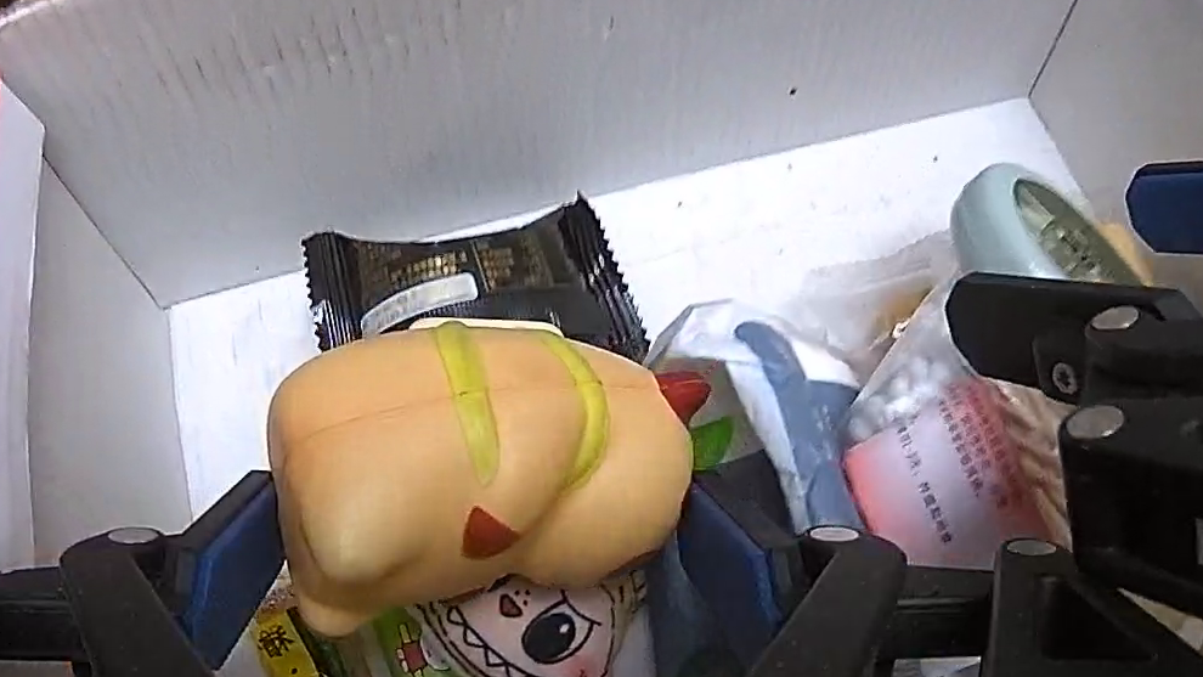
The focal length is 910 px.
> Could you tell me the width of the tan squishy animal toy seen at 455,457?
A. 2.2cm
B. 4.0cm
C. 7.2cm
B
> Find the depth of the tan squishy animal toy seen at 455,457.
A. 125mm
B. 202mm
A
